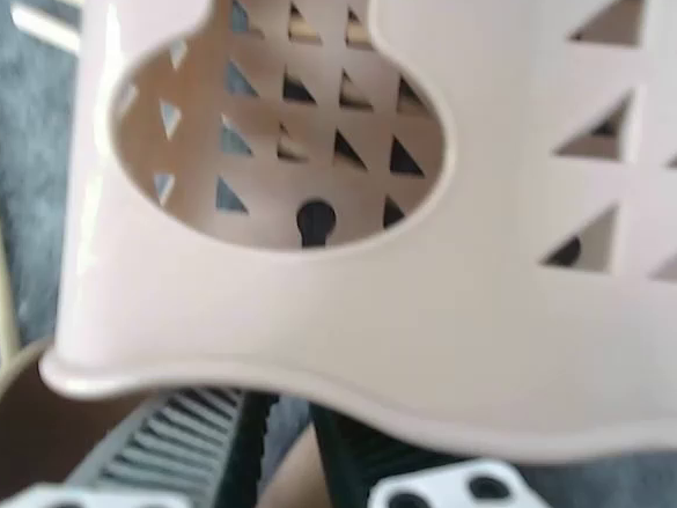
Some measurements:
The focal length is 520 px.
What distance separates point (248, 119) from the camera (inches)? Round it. It's about 6 inches away.
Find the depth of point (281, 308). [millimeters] 83 millimeters or so.
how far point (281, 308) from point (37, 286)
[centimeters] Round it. approx 12 centimeters
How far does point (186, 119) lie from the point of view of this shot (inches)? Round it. Somewhere near 6 inches.
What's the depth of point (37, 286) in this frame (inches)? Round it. Roughly 6 inches from the viewpoint.
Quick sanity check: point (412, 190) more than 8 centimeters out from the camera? yes
